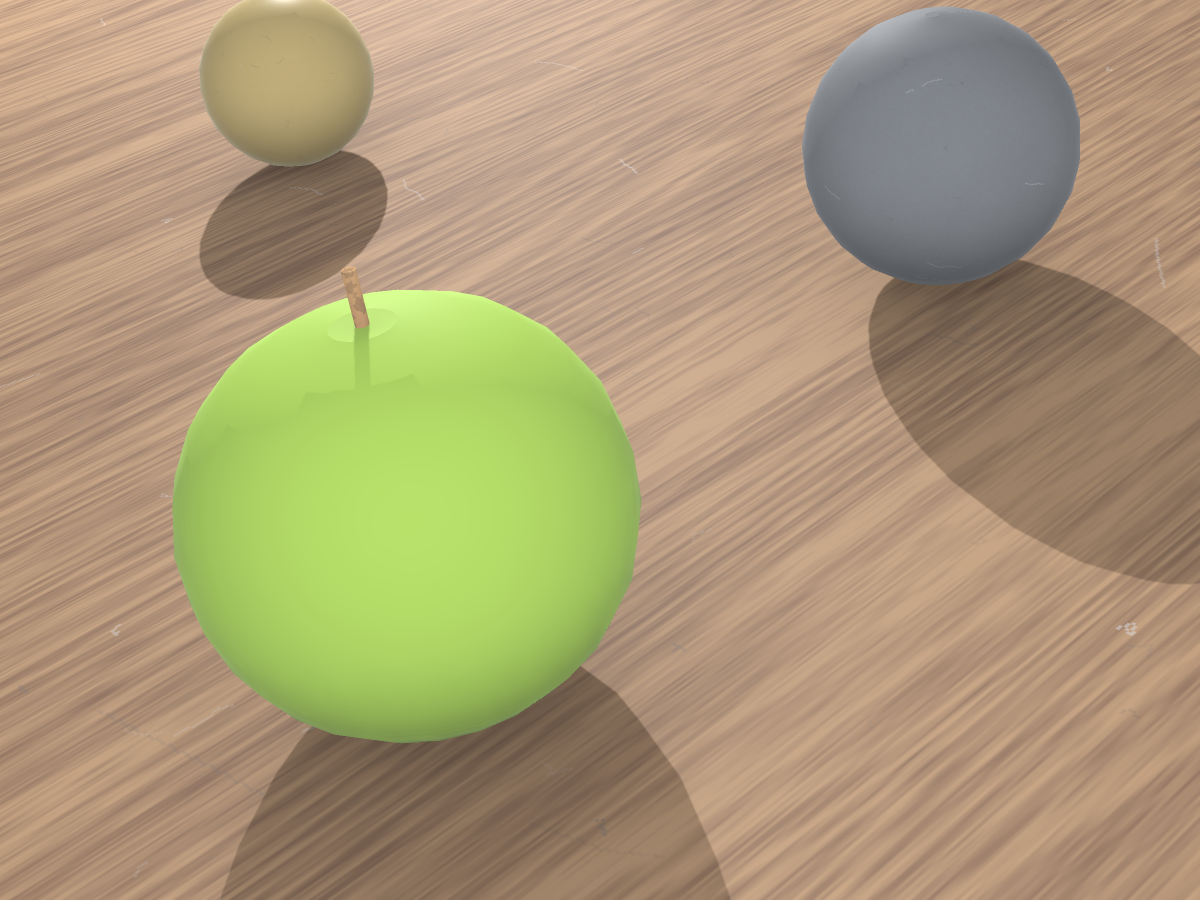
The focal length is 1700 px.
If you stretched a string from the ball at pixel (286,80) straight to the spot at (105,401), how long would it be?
14.1 centimeters

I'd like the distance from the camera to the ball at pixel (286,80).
53.4 centimeters

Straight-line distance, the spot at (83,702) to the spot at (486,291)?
17.6 centimeters

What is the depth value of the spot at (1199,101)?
50.2 centimeters

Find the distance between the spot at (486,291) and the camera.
46.6 centimeters

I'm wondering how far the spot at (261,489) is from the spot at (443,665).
4.0 centimeters

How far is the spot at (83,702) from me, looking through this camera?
33.4 centimeters

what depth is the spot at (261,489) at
26.8 centimeters

